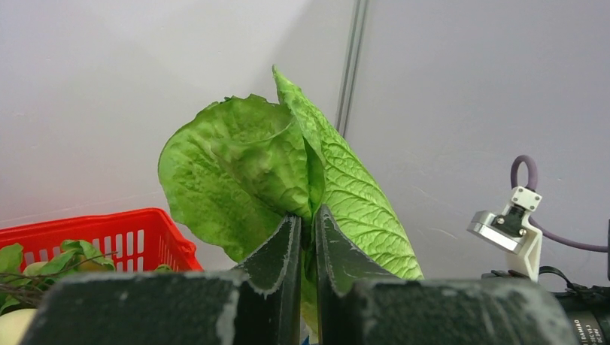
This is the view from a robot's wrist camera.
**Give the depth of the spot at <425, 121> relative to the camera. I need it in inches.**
30.4

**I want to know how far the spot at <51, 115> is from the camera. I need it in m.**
0.482

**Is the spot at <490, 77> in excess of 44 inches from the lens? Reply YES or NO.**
NO

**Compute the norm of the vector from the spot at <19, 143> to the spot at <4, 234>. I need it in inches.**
5.0

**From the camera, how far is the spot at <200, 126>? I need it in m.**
0.144

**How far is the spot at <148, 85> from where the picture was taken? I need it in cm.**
56.1

